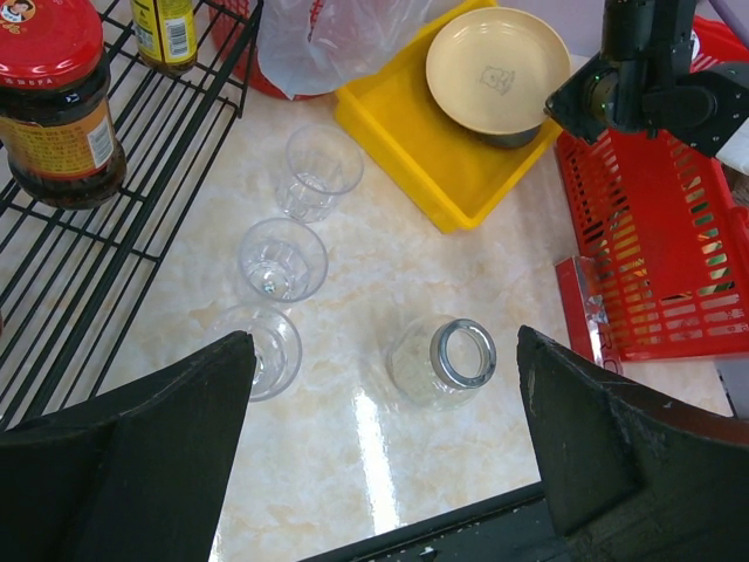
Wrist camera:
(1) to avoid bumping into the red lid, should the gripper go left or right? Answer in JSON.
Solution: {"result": "right"}
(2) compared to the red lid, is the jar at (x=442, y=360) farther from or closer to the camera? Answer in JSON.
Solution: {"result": "farther"}
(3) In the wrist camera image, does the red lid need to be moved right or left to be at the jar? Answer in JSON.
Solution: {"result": "right"}
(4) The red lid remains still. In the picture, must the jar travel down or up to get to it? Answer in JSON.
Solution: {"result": "up"}
